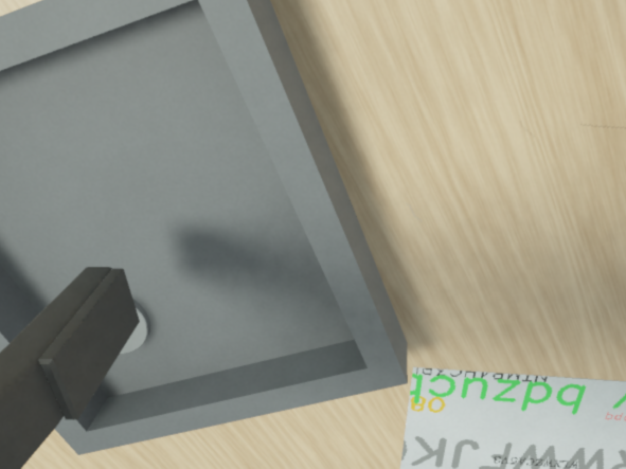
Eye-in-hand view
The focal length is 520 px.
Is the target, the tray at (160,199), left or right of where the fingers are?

left

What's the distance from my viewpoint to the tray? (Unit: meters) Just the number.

0.110

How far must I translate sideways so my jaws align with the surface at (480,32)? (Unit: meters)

0.016 right

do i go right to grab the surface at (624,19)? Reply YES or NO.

YES

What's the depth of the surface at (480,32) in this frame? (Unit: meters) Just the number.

0.096

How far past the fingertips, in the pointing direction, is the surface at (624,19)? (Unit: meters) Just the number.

0.020

